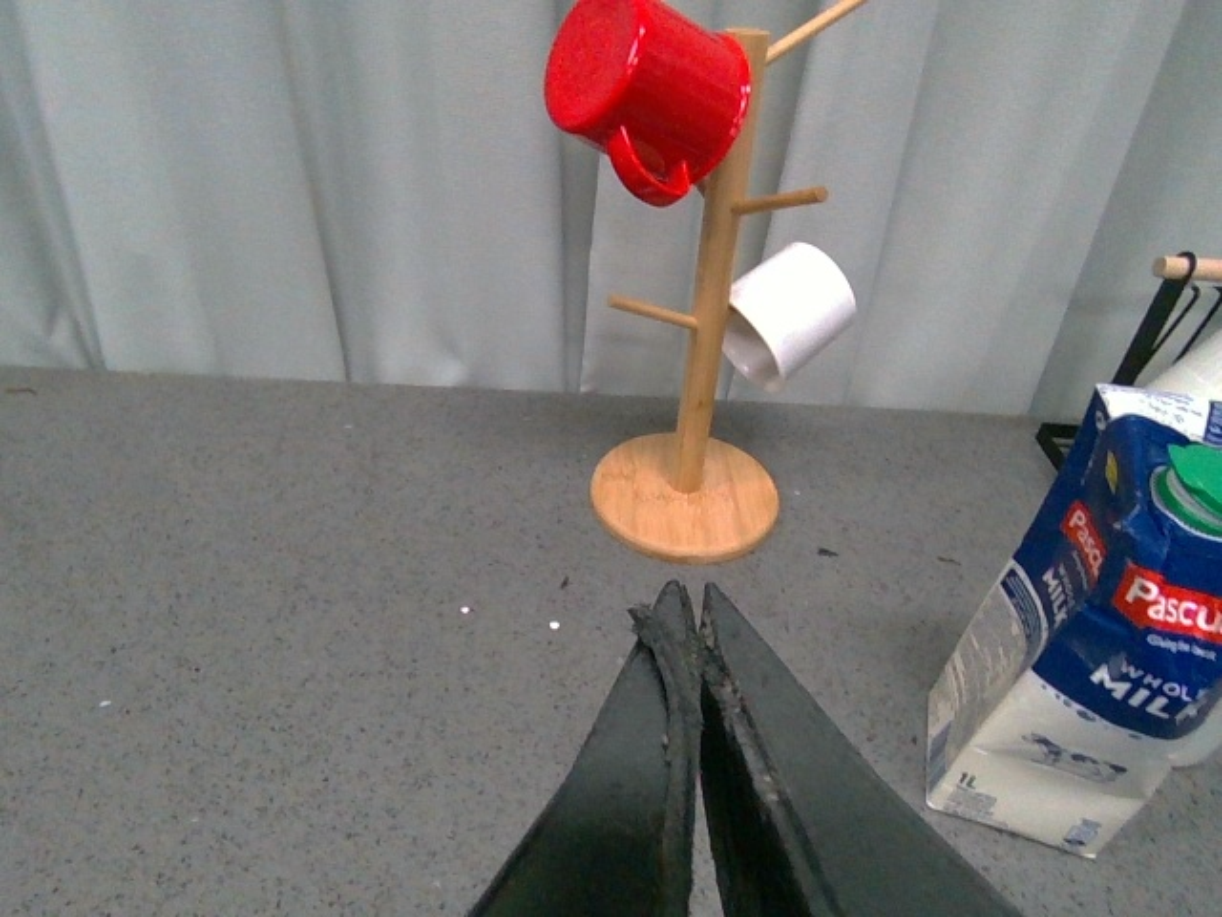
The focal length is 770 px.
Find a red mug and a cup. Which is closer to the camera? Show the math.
Red mug: at (646, 85), depth ≈ 32.2 cm
Cup: at (791, 306), depth ≈ 45.0 cm
Depths: 32.2 < 45.0
Closer: red mug
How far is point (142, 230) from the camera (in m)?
0.572
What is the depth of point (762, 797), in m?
0.068
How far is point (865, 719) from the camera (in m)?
0.405
